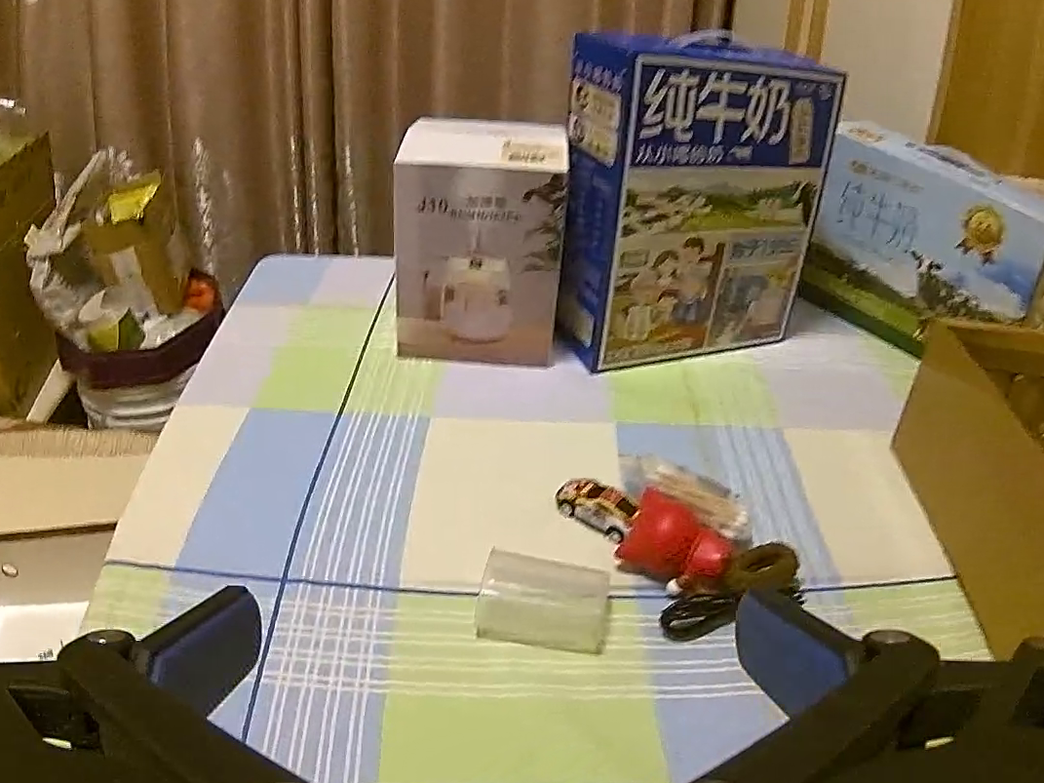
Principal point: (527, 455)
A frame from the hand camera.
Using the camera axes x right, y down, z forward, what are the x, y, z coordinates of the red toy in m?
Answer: (0.103, 0.078, 0.433)
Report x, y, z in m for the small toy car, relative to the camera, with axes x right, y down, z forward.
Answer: (0.058, 0.055, 0.480)
